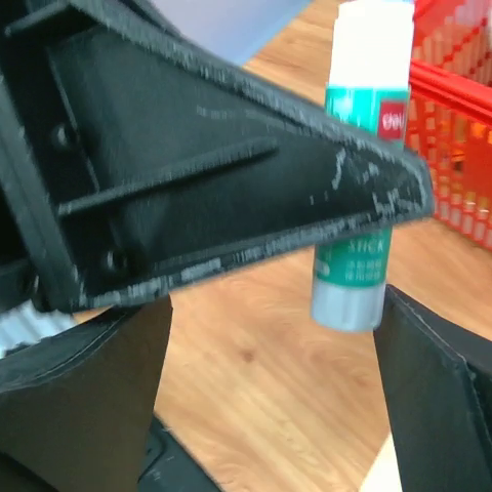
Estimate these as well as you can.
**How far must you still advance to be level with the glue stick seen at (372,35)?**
10 mm

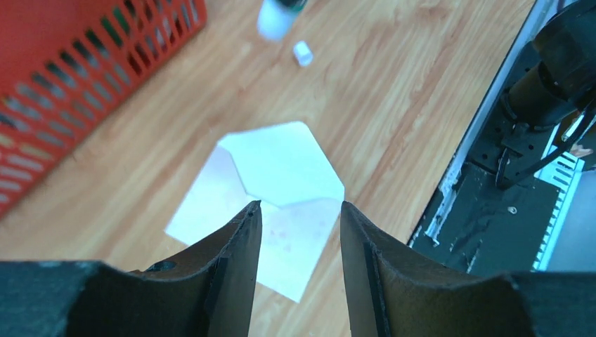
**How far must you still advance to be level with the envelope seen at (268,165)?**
144 mm

